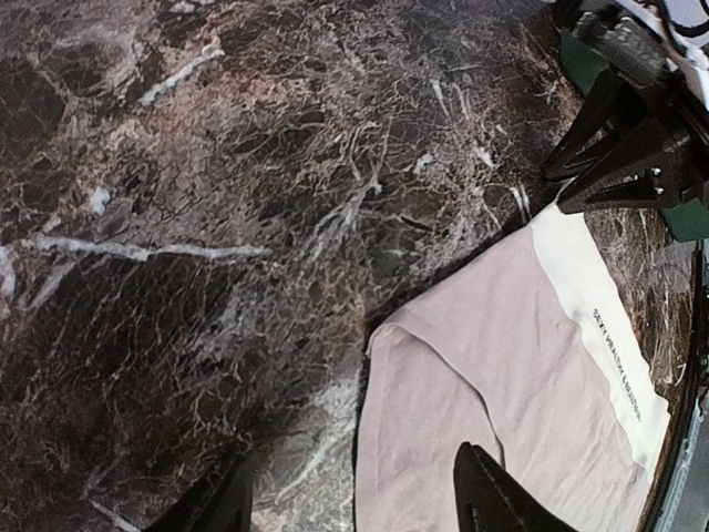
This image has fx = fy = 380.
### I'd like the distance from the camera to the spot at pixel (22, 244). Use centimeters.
9.3

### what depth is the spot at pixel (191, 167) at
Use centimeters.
12.3

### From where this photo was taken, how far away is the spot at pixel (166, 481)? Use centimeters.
10.1

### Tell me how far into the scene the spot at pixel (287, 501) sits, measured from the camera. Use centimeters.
11.6

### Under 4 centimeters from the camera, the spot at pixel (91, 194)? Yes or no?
No

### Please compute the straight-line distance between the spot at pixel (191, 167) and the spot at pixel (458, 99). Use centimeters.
14.8

